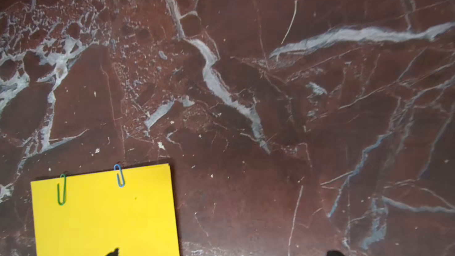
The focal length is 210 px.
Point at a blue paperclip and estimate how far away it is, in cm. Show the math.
Location: (116, 165)
Edge pixels: (116, 164), (122, 187)
Span in the image = sqrt((122 - 116)^2 + (187 - 164)^2) = 24 px
True span ≈ 2.1 cm
Distance = focal length * true span / span in the image = 210 * 2.1 / 24 = 18.4 cm
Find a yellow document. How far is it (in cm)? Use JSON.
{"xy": [106, 218], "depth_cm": 19.4}
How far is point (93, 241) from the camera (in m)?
0.20
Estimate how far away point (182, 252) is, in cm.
18.0
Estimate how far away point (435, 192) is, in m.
0.15
